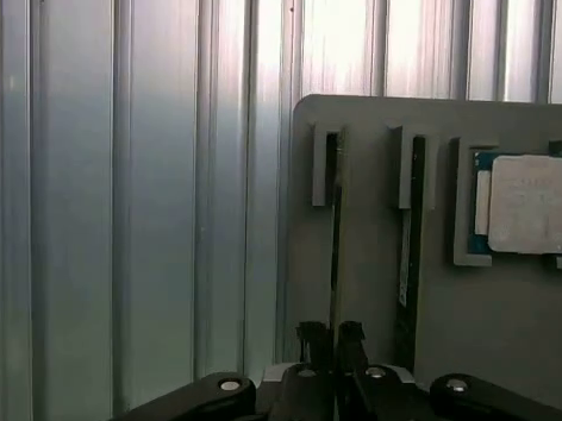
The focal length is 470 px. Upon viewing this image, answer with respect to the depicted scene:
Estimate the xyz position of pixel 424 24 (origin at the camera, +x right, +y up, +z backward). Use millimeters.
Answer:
(67, 88, -214)

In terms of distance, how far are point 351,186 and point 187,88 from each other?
0.089m

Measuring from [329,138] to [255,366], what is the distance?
11.5cm

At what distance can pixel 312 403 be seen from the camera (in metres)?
0.094

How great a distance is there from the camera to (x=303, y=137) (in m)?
0.214

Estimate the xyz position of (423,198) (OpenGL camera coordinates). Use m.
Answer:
(0.058, 0.005, -0.188)

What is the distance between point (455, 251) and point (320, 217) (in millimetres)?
62

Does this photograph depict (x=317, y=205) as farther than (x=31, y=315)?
No

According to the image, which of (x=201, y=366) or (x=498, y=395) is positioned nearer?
(x=498, y=395)

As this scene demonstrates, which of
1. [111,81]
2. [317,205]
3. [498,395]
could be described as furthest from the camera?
[111,81]

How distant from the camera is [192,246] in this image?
0.739 ft

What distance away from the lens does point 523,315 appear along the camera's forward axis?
217mm

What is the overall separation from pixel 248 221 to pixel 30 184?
105 mm

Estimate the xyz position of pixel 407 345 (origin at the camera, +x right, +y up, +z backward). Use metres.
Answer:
(0.055, -0.059, -0.204)

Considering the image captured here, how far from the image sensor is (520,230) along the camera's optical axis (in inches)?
7.90

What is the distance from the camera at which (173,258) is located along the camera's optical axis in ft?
0.741

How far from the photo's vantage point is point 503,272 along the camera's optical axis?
0.215 m

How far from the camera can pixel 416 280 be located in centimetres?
19.3

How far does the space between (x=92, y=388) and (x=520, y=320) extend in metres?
0.207

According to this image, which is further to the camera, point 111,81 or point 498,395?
point 111,81

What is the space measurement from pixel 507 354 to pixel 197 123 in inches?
7.21

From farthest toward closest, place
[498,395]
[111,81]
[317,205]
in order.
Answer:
[111,81]
[317,205]
[498,395]

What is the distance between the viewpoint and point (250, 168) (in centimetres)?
22.2
